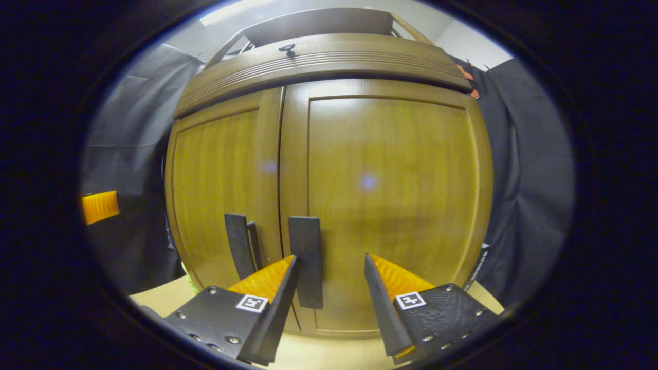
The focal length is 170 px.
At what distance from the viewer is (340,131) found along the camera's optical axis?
0.554 feet

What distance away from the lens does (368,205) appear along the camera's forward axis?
17.0 cm

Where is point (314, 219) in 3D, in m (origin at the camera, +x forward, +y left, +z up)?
(0.143, 0.013, -0.031)

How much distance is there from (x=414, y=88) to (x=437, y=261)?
0.829ft

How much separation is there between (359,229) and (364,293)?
0.11m

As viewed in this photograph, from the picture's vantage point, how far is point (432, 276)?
0.540ft

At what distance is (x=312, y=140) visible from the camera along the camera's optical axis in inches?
6.84

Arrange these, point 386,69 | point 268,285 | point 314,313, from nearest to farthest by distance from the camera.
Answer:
point 268,285 < point 386,69 < point 314,313

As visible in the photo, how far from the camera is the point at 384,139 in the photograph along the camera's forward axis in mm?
162

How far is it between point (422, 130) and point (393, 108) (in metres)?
0.04

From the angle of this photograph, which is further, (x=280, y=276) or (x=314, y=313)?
(x=314, y=313)

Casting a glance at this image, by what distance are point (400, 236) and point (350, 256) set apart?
63 mm

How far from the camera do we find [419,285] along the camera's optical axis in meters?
0.08

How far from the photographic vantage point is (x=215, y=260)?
20.8 centimetres

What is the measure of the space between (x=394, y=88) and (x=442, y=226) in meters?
0.20

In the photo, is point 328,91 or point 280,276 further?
point 328,91

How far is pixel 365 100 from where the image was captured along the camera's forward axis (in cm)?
16.2

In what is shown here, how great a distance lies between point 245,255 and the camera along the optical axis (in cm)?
15.4

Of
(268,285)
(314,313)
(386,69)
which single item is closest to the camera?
(268,285)

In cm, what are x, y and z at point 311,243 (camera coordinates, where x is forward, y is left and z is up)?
(14.6, 1.7, -5.8)

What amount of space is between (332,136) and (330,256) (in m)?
0.15

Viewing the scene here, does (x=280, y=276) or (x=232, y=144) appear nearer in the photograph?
(x=280, y=276)

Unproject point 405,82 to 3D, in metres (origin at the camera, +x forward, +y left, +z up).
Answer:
(0.153, -0.097, 0.155)
